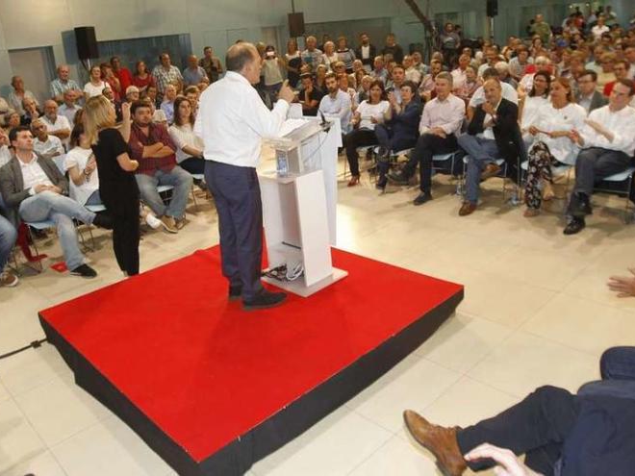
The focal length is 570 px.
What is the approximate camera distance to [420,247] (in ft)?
15.7

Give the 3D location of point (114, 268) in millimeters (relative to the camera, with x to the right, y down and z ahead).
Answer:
(-1761, 267, 4950)

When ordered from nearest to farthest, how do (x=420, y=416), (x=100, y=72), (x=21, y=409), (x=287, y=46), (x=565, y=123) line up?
1. (x=420, y=416)
2. (x=21, y=409)
3. (x=565, y=123)
4. (x=100, y=72)
5. (x=287, y=46)

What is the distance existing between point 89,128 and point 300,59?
25.9 feet

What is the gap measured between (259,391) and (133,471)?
2.16ft

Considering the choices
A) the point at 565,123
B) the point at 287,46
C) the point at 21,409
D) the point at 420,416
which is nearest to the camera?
the point at 420,416

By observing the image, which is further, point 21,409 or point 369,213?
point 369,213

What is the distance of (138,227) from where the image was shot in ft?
14.0

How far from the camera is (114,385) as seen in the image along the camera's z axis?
9.29 ft

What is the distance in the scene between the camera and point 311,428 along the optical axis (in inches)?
108

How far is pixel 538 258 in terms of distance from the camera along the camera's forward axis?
440 cm

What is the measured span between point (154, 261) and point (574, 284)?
3377 mm

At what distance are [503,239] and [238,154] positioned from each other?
266cm

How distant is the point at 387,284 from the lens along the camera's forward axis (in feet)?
12.1

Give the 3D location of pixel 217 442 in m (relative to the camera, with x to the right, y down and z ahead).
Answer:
(-0.41, 0.85, 2.37)

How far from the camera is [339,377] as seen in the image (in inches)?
110

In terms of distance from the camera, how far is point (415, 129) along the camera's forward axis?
6353 mm

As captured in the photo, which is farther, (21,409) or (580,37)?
(580,37)

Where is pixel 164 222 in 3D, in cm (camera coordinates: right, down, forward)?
(-154, -15, 570)

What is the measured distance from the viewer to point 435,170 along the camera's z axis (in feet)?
20.2

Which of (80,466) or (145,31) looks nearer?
(80,466)

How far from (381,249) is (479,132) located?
68.9 inches

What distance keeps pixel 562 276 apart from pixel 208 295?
2463 mm
